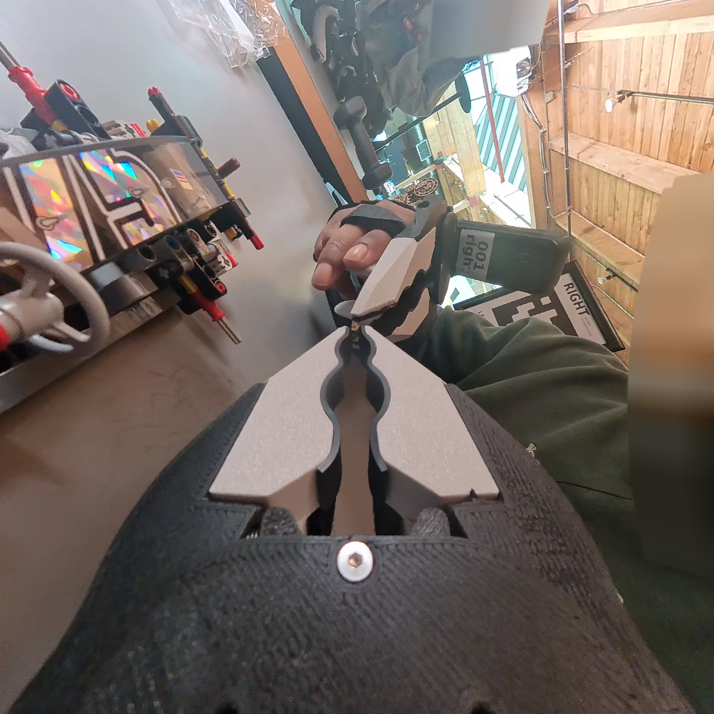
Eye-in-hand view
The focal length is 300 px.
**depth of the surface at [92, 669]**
1.5 in

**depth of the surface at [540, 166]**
184.6 in

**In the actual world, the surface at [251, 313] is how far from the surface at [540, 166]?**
241.1 in

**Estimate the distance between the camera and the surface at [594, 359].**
14.5 in

